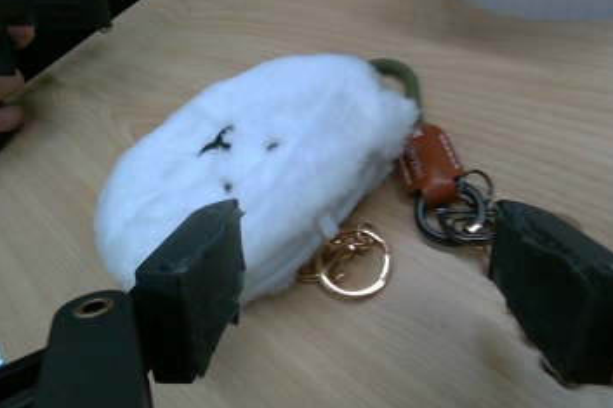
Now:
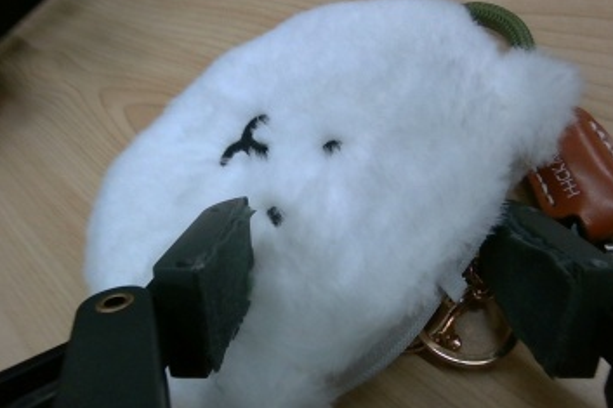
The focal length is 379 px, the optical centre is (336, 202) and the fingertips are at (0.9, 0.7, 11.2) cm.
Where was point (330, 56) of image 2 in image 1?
[279, 89]
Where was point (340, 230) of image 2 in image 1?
[264, 190]
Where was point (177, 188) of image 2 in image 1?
[165, 168]
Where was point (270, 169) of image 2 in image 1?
[229, 158]
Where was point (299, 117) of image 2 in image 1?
[253, 127]
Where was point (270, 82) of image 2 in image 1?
[238, 104]
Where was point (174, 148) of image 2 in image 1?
[167, 145]
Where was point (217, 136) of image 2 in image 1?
[198, 138]
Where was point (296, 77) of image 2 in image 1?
[255, 101]
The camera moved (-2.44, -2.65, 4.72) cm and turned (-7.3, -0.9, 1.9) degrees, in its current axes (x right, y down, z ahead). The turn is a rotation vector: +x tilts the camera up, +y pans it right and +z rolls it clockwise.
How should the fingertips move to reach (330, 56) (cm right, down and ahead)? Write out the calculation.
Match in image 1: (279, 89)
Lens distortion: small
With the camera's turn undone = (279, 89) rotated by (7.3, 0.9, -1.9) degrees = (278, 36)
Disparity in x = 278 - 330 = -52 px
Pixels from centre = 278 - 336 = -58 px
Depth = (focal length * move right - pixels from centre * move ahead) / disparity = (379 * (-2.44) - (-58) * 4.72) / (-52) = (-924.76 - (-273.76)) / (-52) = -651 / (-52) = 12.5 cm
Right of the camera = (x - centre x) * depth / focal length = (330 - 336) * 12.5 / 379 = -0.2 cm
Down from the camera = (y - centre y) * depth / focal length = (56 - 202) * 12.5 / 379 = -4.8 cm
From the fingertips = (right, down, depth) - fingertips = (-0.2, -4.8, 12.5) - (0.9, 0.7, 11.2) = (-1.1, -5.5, 1.3) cm
Between the fingers? no
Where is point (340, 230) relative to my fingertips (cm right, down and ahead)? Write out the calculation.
Match in image 1: (264, 190)
Lens distortion: small
With the camera's turn undone = (264, 190) rotated by (7.3, 0.9, -1.9) degrees = (268, 144)
Disparity in y = 144 - 230 = -86 px
Pixels from centre = 144 - 202 = -58 px
Depth = (focal length * move down - pixels from centre * move ahead) / disparity = (379 * (-2.65) - (-58) * 4.72) / (-86) = (-1004.35 - (-273.76)) / (-86) = -730.59 / (-86) = 8.5 cm
Right of the camera = (x - centre x) * depth / focal length = (340 - 336) * 8.5 / 379 = 0.1 cm
Down from the camera = (y - centre y) * depth / focal length = (230 - 202) * 8.5 / 379 = 0.6 cm
From the fingertips = (right, down, depth) - fingertips = (0.1, 0.6, 8.5) - (0.9, 0.7, 11.2) = (-0.8, -0.1, -2.7) cm
Between the fingers? maybe
